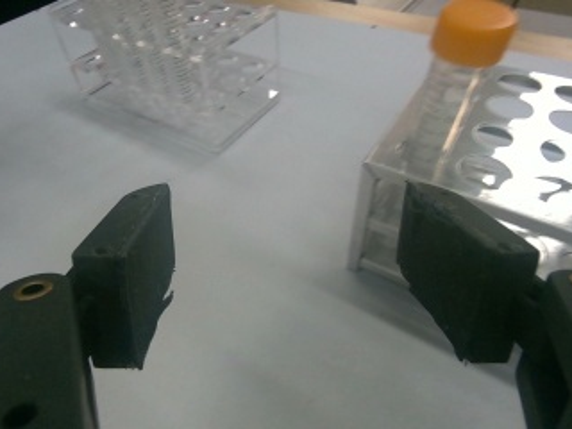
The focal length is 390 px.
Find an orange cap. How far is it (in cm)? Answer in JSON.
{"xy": [476, 25], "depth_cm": 10.4}
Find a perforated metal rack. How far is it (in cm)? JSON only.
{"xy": [538, 159], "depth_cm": 14.3}
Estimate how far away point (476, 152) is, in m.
0.15
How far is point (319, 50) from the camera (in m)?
0.37
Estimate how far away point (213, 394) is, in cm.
16.5
